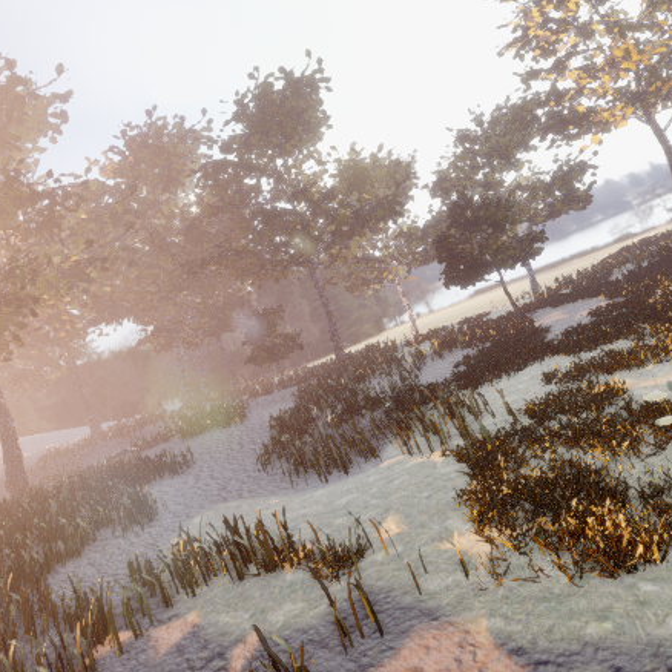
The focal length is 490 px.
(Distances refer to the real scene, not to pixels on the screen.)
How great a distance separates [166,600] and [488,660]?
7911 millimetres

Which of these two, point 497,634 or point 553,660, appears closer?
point 553,660

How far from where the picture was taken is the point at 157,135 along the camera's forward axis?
181ft

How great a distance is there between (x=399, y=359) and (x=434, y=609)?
23.4 meters

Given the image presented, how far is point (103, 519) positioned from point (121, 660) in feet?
36.8

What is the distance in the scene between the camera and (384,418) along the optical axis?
2126cm

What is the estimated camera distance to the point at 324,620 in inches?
371

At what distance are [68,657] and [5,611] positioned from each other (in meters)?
4.49

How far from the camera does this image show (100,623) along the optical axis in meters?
11.5

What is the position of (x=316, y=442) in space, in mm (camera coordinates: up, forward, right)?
(-4536, 22356, -1033)

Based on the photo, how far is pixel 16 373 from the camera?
177 ft

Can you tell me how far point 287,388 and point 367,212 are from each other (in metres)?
18.5

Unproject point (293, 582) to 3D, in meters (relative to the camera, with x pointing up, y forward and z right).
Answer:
(-5.16, 11.13, -1.01)

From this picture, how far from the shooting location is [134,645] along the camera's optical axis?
35.6 feet

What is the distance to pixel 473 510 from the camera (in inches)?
441

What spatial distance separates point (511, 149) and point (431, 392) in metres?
33.2

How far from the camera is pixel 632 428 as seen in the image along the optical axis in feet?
39.1

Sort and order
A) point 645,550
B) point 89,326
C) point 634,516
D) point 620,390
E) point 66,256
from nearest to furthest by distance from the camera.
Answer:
point 645,550
point 634,516
point 620,390
point 66,256
point 89,326

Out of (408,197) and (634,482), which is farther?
(408,197)

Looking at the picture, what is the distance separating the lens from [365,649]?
8.34 metres

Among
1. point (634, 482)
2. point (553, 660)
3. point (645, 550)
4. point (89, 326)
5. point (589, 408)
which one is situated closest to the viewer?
point (553, 660)

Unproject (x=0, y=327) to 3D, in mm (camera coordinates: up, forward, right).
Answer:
(510, 26239, -19364)

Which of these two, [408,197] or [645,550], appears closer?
[645,550]
